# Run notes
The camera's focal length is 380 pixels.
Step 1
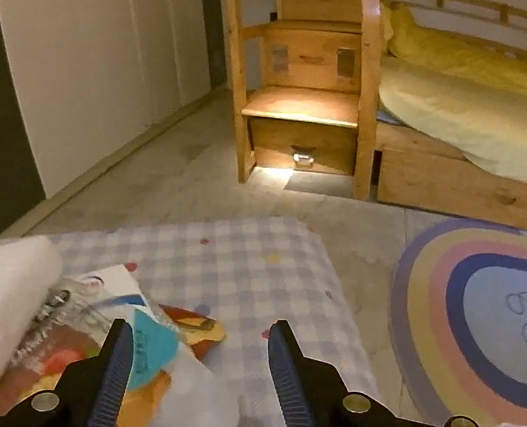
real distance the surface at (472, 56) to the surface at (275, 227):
200.8 centimetres
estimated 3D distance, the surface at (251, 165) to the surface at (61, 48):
86.2 centimetres
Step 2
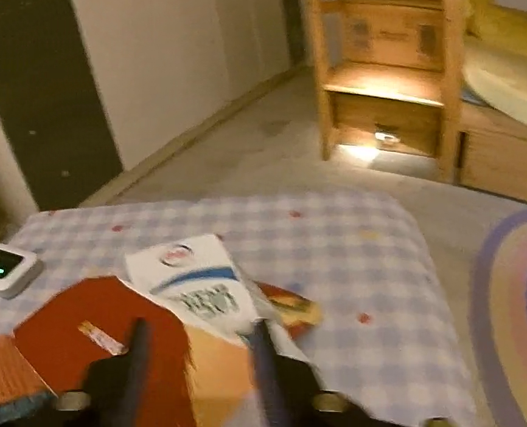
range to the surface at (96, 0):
101.3 centimetres
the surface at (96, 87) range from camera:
111.4 centimetres
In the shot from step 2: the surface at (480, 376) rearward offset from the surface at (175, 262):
37.2 centimetres
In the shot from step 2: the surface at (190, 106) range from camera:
157.6 centimetres
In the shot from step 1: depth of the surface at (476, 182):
110.2 centimetres
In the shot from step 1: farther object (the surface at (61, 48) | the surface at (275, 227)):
the surface at (61, 48)
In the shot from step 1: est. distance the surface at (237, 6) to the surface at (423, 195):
86.7 centimetres
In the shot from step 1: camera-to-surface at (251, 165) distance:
146.8 centimetres
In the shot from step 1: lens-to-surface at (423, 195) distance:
119.7 centimetres
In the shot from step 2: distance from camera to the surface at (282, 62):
225.2 centimetres
